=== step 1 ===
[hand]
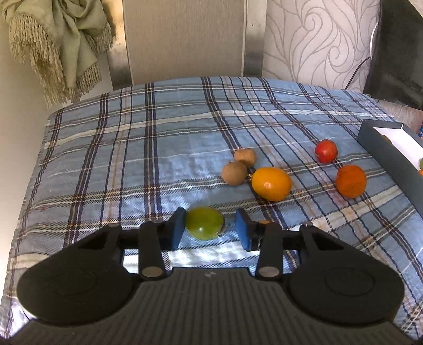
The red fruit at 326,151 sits 215 mm from the camera.
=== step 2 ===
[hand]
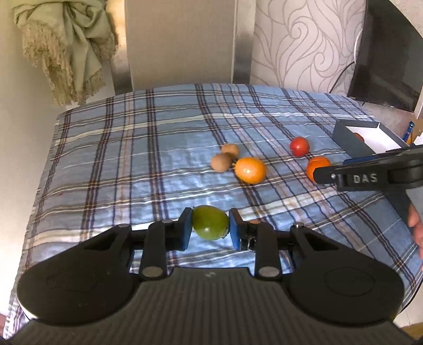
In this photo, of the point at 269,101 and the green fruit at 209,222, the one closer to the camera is the green fruit at 209,222.
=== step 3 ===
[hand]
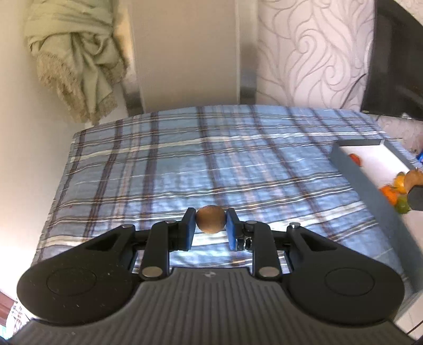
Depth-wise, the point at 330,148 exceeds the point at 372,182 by 152 mm.
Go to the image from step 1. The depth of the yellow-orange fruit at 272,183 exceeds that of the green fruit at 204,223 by 29 mm.
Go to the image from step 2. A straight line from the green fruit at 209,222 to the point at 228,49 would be 497 mm long.
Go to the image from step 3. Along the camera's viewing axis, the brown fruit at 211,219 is 140 mm out.
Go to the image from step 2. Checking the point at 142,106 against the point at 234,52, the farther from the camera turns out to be the point at 234,52.
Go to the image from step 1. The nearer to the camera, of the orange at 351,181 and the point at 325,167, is the orange at 351,181.
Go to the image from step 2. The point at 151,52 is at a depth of 440 mm.
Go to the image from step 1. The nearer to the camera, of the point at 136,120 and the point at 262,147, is the point at 262,147.
